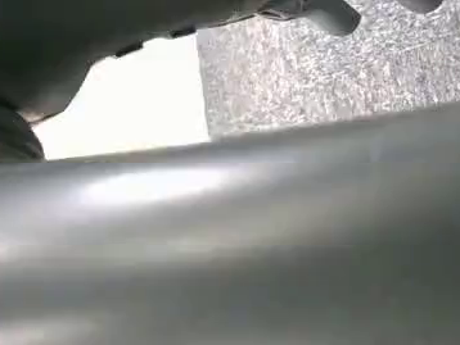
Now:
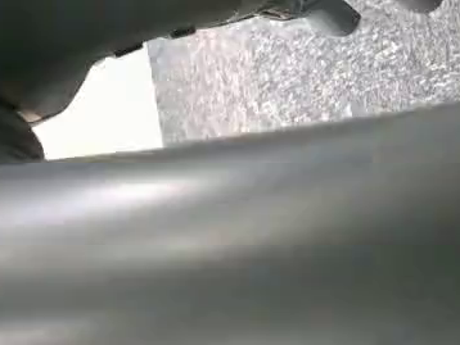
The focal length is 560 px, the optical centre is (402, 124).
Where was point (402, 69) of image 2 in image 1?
[444, 31]
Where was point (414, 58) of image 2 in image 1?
[457, 19]
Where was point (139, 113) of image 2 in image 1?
[180, 59]
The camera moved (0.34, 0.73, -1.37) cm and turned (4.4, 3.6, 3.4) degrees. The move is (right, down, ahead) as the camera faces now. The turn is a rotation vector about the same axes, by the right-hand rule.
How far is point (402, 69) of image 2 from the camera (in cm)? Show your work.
In image 1: (444, 31)
Lens distortion: small
Corrected for the turn = (444, 31) rotated by (-4.4, -3.6, -3.4) degrees = (404, 74)
Disparity in y = 74 - 69 = 5 px, too small to triangulate
Depth by eye ≈ 92.3 cm
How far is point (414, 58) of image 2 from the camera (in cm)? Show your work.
In image 1: (457, 19)
Lens distortion: small
Corrected for the turn = (457, 19) rotated by (-4.4, -3.6, -3.4) degrees = (416, 61)
Disparity in y = 61 - 58 = 3 px, too small to triangulate
Depth by eye ≈ 90.1 cm
